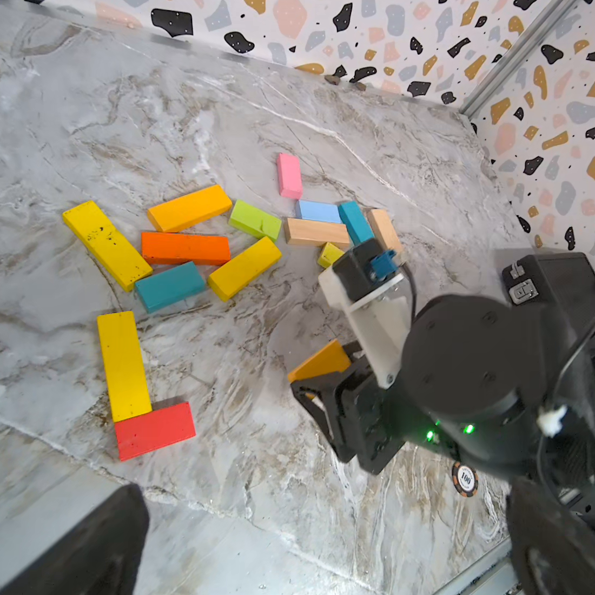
How far from the camera would you say the yellow bar at pixel 253,261 is? Round it.
=> around 42 centimetres
does the gripper need to shift right to line up with the teal block at pixel 177,284
Reply YES or NO.
=> NO
For alignment with the yellow bar at pixel 253,261, what lateral step should the arm take? Round it.
=> left by 8 centimetres
